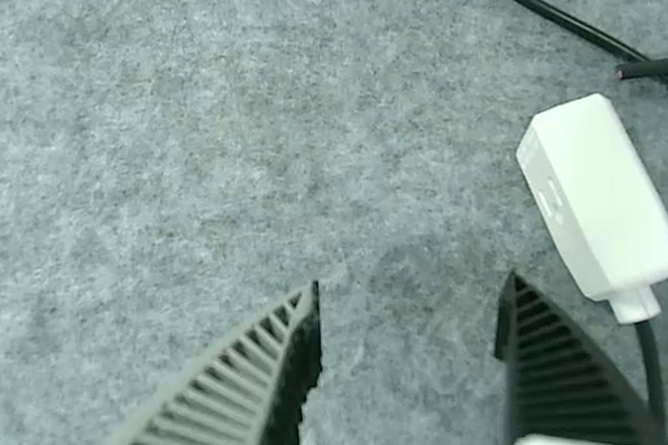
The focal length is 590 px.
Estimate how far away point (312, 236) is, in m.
0.18
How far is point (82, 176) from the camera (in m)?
0.19
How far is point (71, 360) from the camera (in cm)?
17.0
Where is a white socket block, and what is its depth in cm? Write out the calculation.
Pixel: (599, 206)
Edge pixels: (551, 109), (655, 316)
Size in the image = √((655 - 551)² + (316 - 109)²) = 232 px
Real size ≈ 5.8 cm
Depth = focal length × real size / size in the image = 590 × 5.8 / 232 = 14.8 cm
